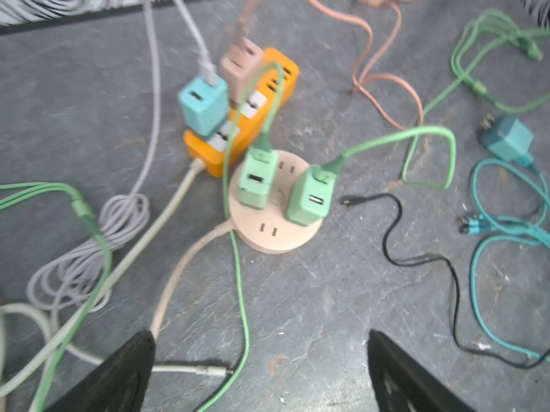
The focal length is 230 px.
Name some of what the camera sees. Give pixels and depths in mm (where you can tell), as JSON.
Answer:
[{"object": "round hub", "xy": [272, 239], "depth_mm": 223}, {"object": "orange strip", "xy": [204, 157], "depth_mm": 231}, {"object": "black cable", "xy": [393, 228]}]

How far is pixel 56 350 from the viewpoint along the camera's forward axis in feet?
0.58

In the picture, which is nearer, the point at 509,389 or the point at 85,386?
the point at 85,386

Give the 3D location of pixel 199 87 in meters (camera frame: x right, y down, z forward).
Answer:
(-0.066, -0.096, 0.197)

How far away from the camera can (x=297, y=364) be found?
0.23m

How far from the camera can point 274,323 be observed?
23.0cm

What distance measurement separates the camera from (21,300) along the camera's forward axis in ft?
0.63

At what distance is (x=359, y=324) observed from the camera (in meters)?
0.25

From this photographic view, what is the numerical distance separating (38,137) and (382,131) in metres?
0.41

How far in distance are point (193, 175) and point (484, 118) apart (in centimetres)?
41.9

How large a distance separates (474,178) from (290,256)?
26.8 cm

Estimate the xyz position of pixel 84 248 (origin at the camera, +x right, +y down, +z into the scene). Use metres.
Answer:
(-0.174, 0.036, 0.198)

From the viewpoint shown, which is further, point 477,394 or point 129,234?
point 477,394

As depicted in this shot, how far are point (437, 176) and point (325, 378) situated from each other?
0.27 m

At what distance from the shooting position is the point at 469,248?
0.30 metres

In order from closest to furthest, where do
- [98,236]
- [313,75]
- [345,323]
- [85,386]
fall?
[85,386] < [98,236] < [345,323] < [313,75]

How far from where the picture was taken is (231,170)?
0.864 ft

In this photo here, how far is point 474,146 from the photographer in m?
0.34
